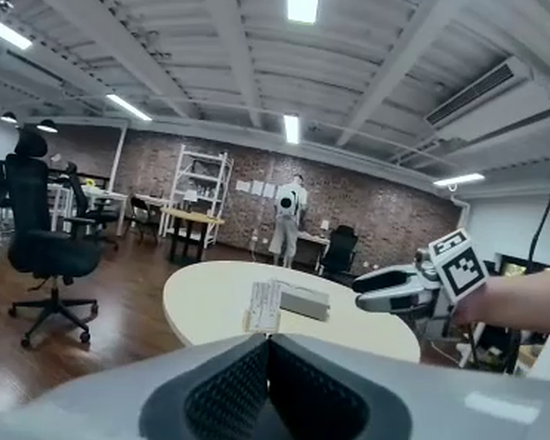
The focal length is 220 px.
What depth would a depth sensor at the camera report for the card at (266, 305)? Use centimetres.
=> Roughly 63 cm.
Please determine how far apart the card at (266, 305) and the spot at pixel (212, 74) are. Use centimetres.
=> They're about 365 cm apart.
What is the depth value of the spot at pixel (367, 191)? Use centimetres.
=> Maybe 469 cm.
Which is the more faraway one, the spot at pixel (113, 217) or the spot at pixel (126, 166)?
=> The spot at pixel (126, 166) lies farther out.
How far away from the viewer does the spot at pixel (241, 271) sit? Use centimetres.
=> About 113 cm.
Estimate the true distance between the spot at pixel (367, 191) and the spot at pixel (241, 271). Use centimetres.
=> Best guess: 427 cm.
